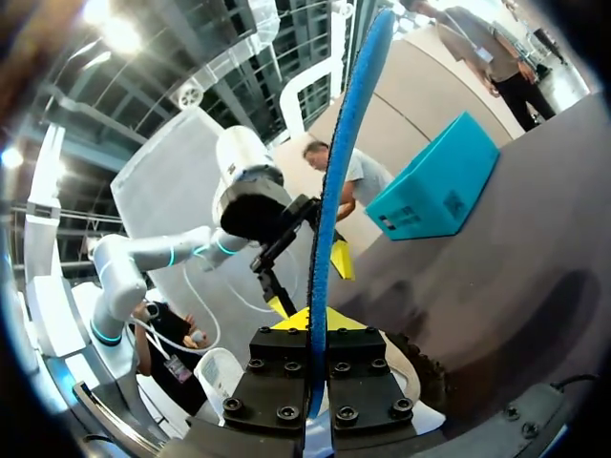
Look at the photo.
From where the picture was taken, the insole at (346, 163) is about 2.5 inches away.
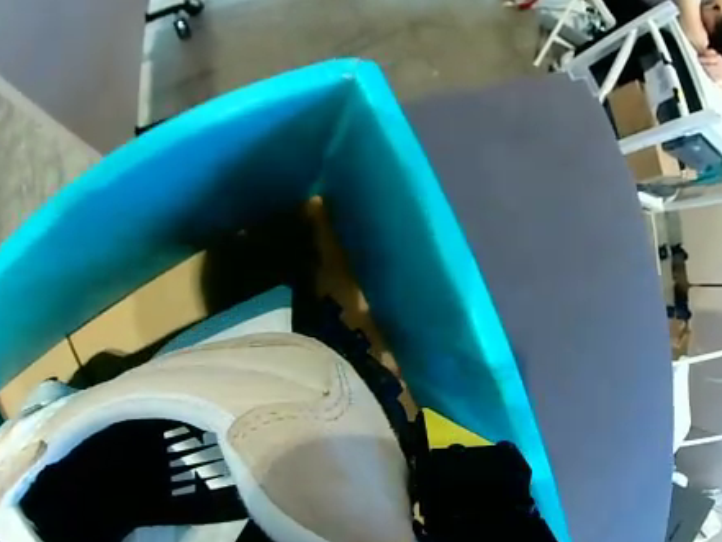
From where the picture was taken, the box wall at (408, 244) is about 4.1 inches away.
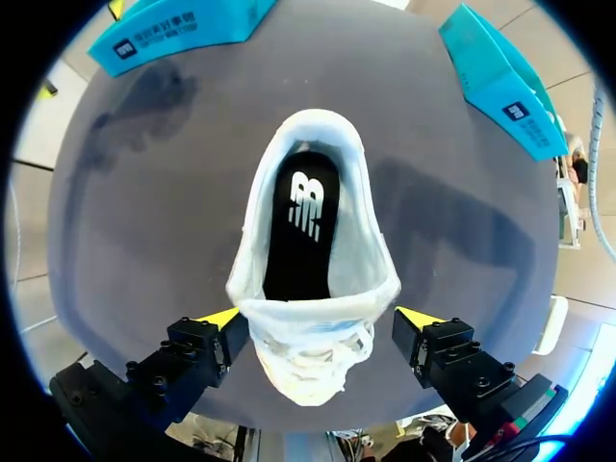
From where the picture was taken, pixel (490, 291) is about 10.6 inches away.
